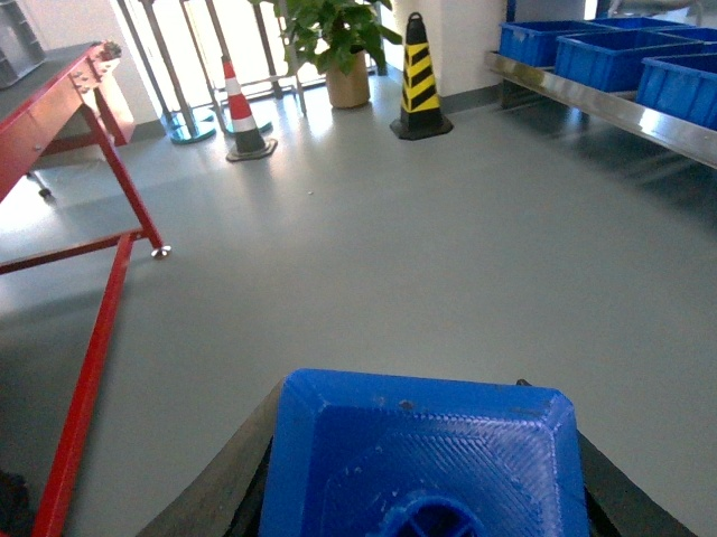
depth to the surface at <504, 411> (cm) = 6.6
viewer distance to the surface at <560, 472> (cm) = 6.3
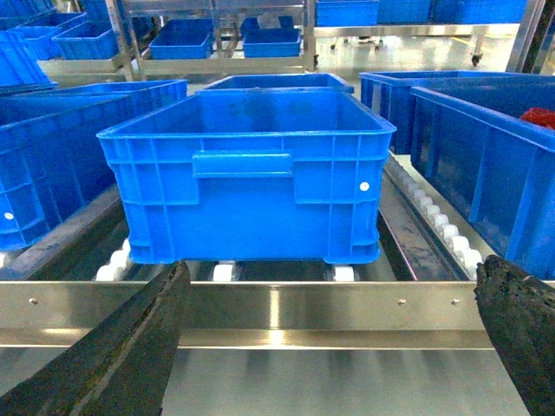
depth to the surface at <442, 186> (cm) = 62.4
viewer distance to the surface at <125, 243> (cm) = 45.2
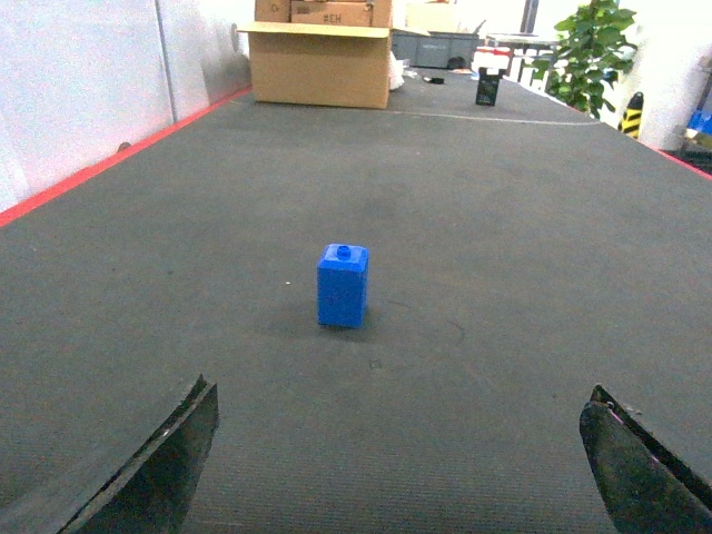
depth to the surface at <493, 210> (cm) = 76.2
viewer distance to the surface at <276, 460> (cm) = 32.4
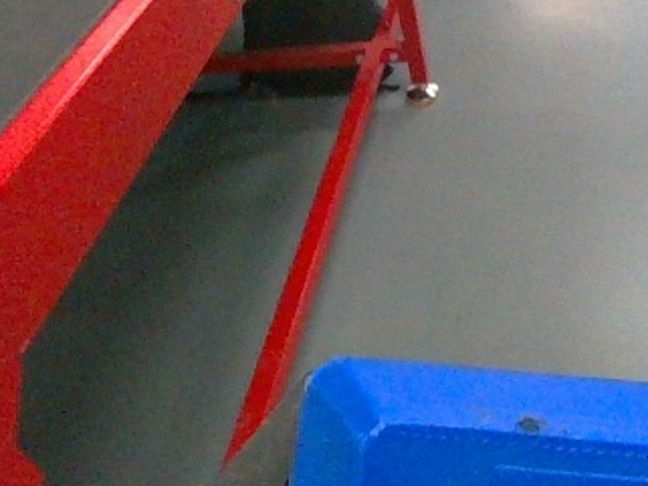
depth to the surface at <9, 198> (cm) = 56.2
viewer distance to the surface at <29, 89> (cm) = 64.3
